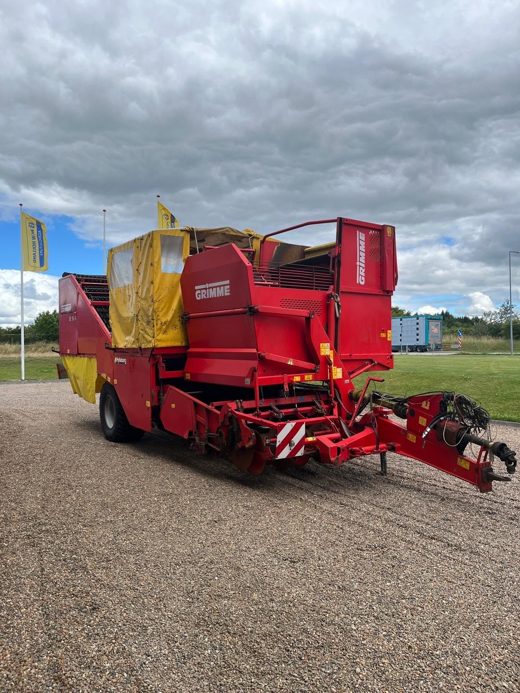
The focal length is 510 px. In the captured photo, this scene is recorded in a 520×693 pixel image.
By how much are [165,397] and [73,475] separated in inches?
57.6

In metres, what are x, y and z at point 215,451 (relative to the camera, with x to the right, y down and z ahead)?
(-0.53, 1.26, 6.07)

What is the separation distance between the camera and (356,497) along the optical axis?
5.23 meters

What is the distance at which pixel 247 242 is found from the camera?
24.6ft

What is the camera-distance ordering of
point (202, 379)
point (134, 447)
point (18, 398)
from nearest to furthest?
1. point (202, 379)
2. point (134, 447)
3. point (18, 398)

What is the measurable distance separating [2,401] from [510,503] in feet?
41.2

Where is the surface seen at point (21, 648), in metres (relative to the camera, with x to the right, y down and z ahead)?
(-1.28, 1.61, 2.72)

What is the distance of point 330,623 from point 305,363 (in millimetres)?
3192

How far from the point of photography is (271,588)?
335cm

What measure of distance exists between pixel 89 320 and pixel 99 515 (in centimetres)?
518

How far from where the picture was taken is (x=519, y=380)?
46.6 feet

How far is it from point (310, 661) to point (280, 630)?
1.01 feet

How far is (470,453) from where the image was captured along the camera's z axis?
20.5 ft

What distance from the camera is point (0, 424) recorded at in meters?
9.69

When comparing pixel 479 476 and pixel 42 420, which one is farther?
pixel 42 420

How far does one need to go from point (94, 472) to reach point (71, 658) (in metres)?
3.75

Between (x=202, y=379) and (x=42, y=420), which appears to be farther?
(x=42, y=420)

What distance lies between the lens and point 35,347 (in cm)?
4062

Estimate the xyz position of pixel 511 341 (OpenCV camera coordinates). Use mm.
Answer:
(20127, -365, 40812)

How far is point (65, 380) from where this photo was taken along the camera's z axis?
21.5 m

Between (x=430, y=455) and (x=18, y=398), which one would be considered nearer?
(x=430, y=455)

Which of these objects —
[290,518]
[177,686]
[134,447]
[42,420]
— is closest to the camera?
[177,686]

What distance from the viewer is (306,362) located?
5.86 meters
